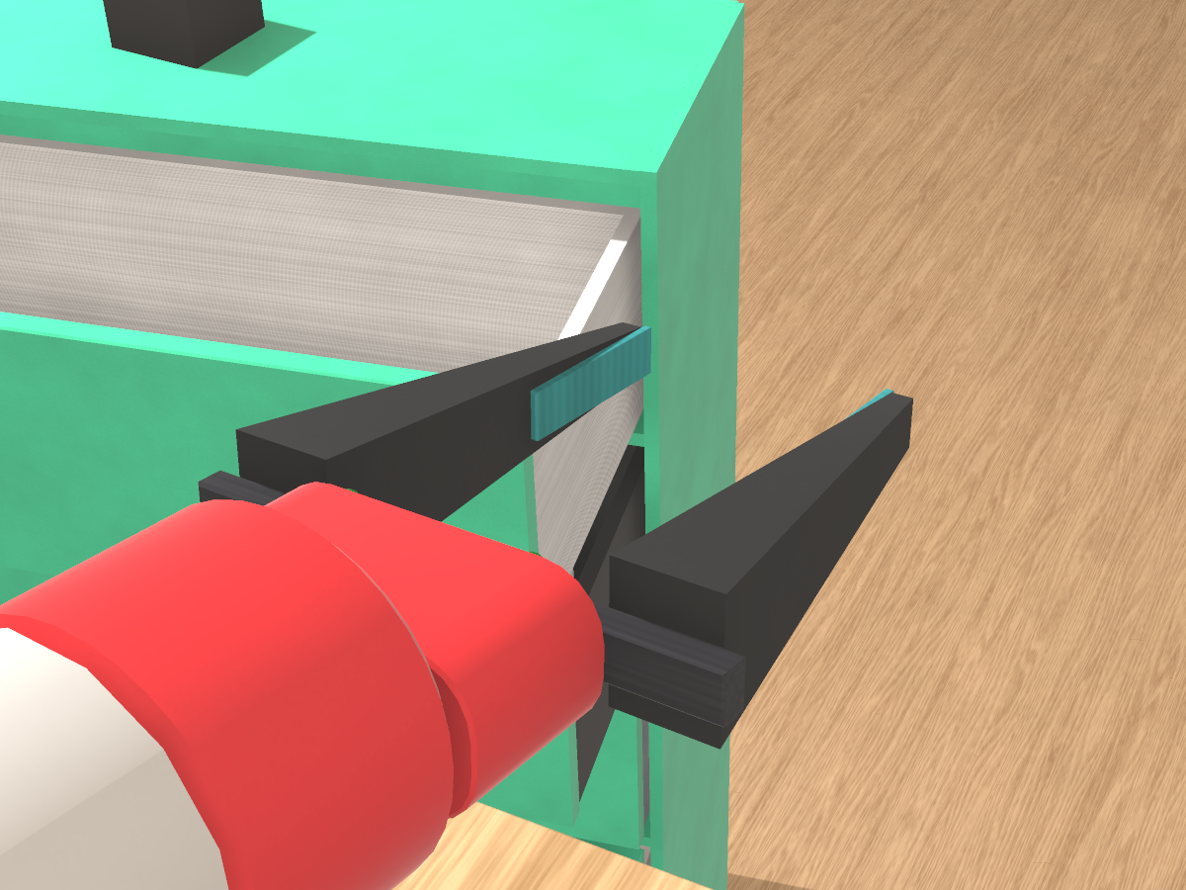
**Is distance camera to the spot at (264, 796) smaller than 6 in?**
No.

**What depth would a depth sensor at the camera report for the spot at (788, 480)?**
11.8 in.

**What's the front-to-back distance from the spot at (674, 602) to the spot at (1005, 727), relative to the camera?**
53.4 in.

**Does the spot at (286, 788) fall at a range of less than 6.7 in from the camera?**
No.

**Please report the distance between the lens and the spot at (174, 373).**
31.1 in.

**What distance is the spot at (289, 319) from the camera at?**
39.7 in.

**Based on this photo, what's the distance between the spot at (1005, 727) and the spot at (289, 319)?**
33.6 in.

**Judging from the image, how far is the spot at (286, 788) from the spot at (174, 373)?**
23.2 in.

